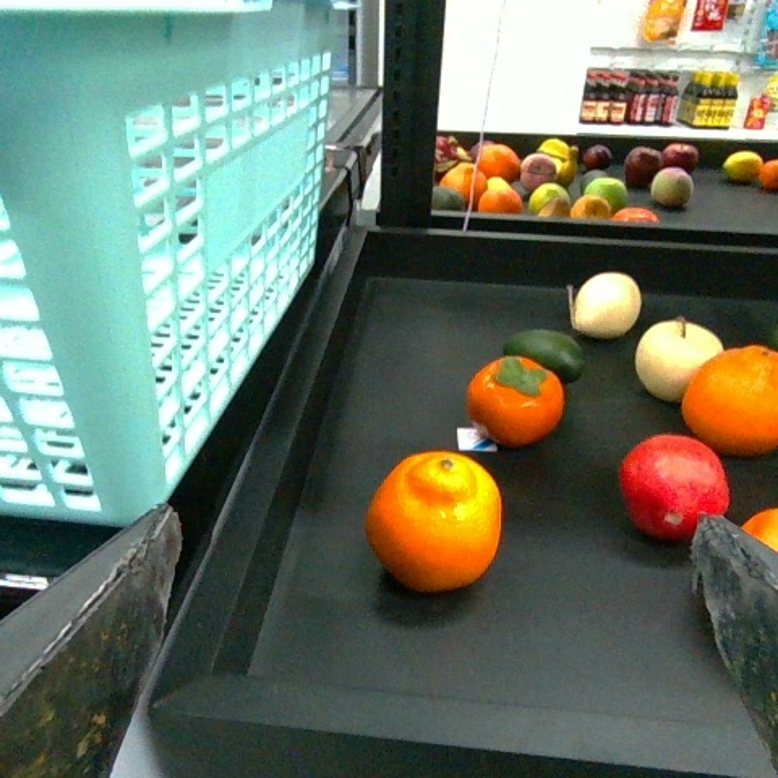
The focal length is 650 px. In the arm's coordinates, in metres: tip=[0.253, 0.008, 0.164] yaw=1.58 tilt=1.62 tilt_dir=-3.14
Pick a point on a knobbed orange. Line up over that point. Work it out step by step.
Knobbed orange: pixel (433, 519)
Spot straight below the gripper: below the image
Gap right in the image ~ 0.033 m
Gap up in the image ~ 0.258 m
Image right, in the arm's axes = (cos(yaw), sin(yaw)) = (cos(1.58), sin(1.58)) = (-0.009, 1.000)
Image up, in the arm's axes = (-sin(yaw), cos(yaw)) = (-1.000, -0.009)
Move = gap right * image right + gap up * image up = 0.033 * (-0.009, 1.000) + 0.258 * (-1.000, -0.009) = (-0.258, 0.031) m
Goal = tip + move = (0.253, 0.008) + (-0.258, 0.031) = (-0.005, 0.039) m
Distance to move = sqrt((-0.258)**2 + 0.031**2) = 0.260 m
Lined up to begin with (within 0.02 m)? 0.260 >= 0.02, so no
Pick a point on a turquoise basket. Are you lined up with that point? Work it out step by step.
Turquoise basket: pixel (72, 245)
Spot straight below the gripper: below the image
Gap right in the image ~ -0.103 m
Gap up in the image ~ 0.117 m
Image right, in the arm's axes = (cos(yaw), sin(yaw)) = (cos(1.58), sin(1.58)) = (-0.009, 1.000)
Image up, in the arm's axes = (-sin(yaw), cos(yaw)) = (-1.000, -0.009)
Move = gap right * image right + gap up * image up = -0.103 * (-0.009, 1.000) + 0.117 * (-1.000, -0.009) = (-0.116, -0.104) m
Goal = tip + move = (0.253, 0.008) + (-0.116, -0.104) = (0.137, -0.096) m
Distance to move = sqrt((-0.116)**2 + (-0.104)**2) = 0.156 m
Lined up (within 0.02 m)? 0.156 >= 0.02, so no
